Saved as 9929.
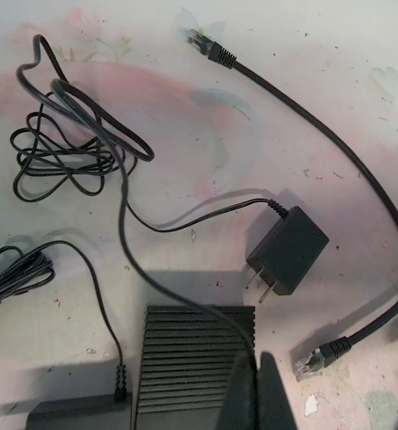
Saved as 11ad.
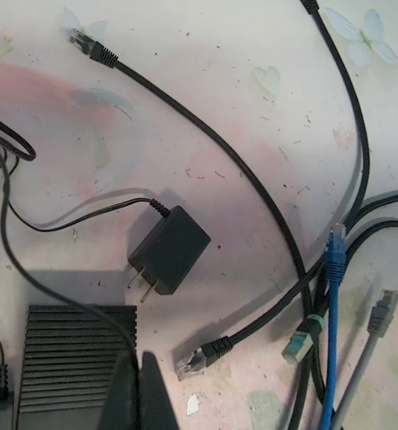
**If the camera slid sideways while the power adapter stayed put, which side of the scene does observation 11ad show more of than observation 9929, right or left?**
right

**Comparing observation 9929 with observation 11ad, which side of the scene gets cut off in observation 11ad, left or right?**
left

